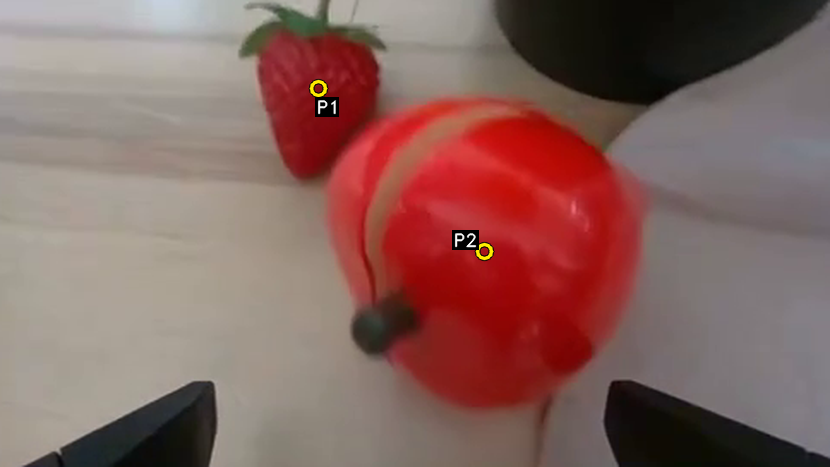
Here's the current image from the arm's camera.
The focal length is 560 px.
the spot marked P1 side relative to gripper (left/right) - Left.
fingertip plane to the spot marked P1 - 5.1 cm.
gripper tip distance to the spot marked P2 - 3.7 cm.
